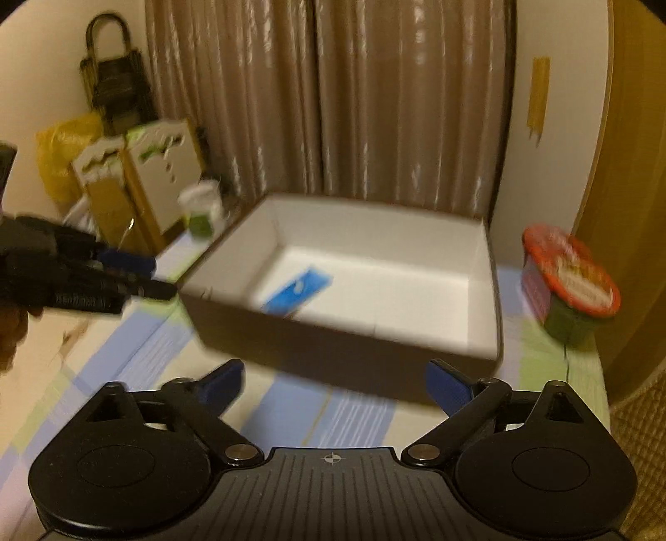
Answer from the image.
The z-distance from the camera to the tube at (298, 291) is 44.9 cm.
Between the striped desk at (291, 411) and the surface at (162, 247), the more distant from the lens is the surface at (162, 247).
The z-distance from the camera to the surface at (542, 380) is 31.6 cm.
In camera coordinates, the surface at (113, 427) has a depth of 5.5 cm.
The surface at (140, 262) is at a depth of 24.4 cm.
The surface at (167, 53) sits 117.6 cm from the camera.
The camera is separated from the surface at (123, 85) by 118.9 cm.
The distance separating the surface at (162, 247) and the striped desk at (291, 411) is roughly 97.5 cm.
